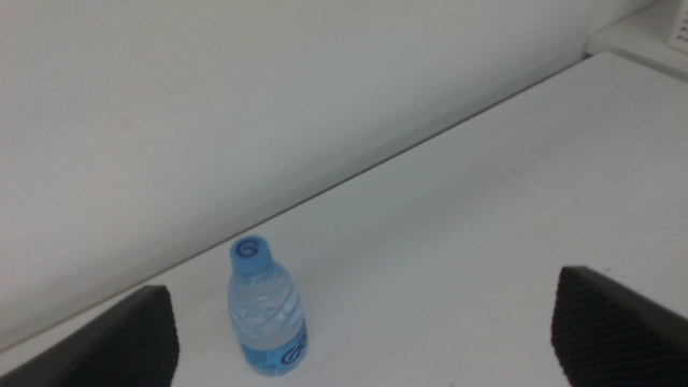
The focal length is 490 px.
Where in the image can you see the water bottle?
(266,310)

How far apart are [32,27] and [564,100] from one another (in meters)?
0.710

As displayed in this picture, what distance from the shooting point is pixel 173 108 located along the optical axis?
1.743ft

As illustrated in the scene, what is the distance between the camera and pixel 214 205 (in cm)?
64.2

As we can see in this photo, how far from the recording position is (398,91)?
71.5 centimetres

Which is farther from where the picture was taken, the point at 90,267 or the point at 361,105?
the point at 361,105

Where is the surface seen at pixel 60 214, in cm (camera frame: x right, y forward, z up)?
(-30.8, 52.3, -2.0)

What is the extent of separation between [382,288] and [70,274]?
1.196 feet

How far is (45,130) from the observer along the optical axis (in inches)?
18.37

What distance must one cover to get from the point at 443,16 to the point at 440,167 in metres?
0.210

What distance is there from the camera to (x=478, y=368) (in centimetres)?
48.4

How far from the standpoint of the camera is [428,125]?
0.796 metres

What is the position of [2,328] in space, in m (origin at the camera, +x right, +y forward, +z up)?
(-0.395, 0.555, -0.151)

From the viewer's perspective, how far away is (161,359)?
89 mm

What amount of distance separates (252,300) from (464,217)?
31.5cm

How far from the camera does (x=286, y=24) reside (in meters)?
0.553

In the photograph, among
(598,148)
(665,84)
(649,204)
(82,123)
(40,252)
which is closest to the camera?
(82,123)

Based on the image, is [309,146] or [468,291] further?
[309,146]
